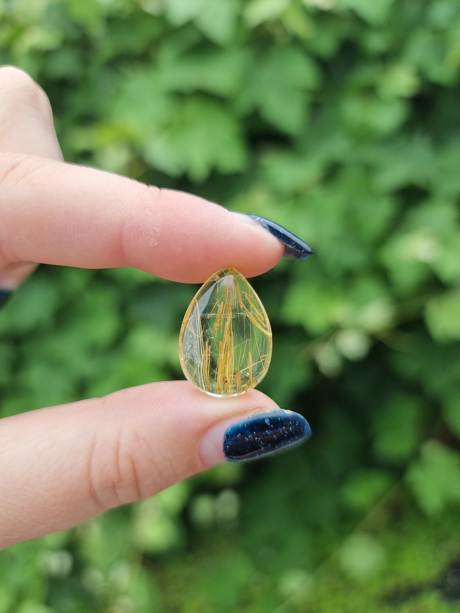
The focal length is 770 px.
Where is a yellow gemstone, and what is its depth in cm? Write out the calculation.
Location: (225, 336)
Edge pixels: (223, 394), (228, 268)
Span in the image = sqrt((228 - 223)**2 + (394 - 268)**2) = 126 px
Real span ~ 2.2 cm
Distance = focal length * real span / span in the image = 770 * 2.2 / 126 = 13.4 cm
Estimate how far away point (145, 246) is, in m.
0.14
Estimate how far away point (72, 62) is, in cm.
18.8
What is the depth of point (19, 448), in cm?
12.5
